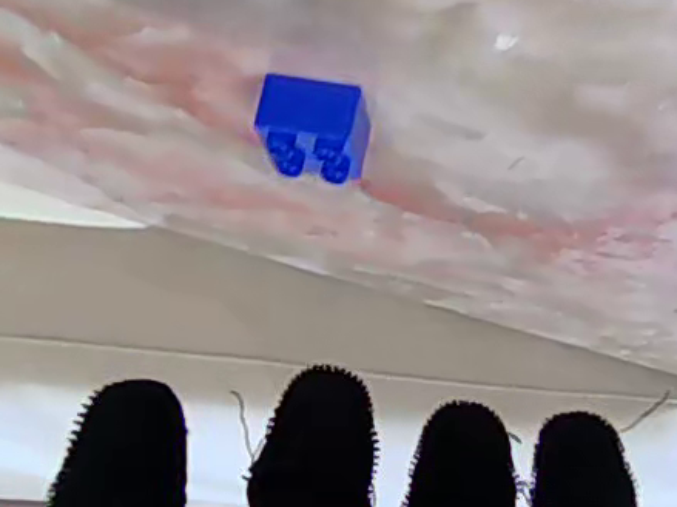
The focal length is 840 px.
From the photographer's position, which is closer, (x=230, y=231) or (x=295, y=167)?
(x=295, y=167)

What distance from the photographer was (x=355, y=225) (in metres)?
0.399

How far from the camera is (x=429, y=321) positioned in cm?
46.7

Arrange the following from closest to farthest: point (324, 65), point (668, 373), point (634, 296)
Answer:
point (324, 65) → point (634, 296) → point (668, 373)

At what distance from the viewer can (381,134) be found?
12.07 inches

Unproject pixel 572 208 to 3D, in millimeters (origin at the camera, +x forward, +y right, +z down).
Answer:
(325, 92, -17)

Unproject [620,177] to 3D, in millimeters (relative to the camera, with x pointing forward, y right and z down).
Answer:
(294, 100, -27)

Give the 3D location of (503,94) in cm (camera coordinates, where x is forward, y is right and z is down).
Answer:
(26.3, 5.1, -4.8)

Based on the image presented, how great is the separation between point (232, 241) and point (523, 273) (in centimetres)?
15.1

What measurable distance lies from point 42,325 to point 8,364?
0.024m

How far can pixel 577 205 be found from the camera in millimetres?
321

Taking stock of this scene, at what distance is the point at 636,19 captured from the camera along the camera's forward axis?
21.3 centimetres

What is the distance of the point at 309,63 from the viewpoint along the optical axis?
0.895 feet

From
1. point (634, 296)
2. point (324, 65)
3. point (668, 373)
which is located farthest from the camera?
point (668, 373)

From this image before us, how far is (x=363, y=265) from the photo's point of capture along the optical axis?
452mm

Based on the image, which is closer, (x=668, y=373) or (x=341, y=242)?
(x=341, y=242)

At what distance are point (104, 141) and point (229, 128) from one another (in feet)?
0.222

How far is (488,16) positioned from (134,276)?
263mm

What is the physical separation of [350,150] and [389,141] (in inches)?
1.13

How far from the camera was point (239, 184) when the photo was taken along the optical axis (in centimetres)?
38.0

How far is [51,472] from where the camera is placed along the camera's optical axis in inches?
15.74

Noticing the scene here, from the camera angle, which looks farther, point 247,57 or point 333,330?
point 333,330

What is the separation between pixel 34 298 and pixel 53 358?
31 mm
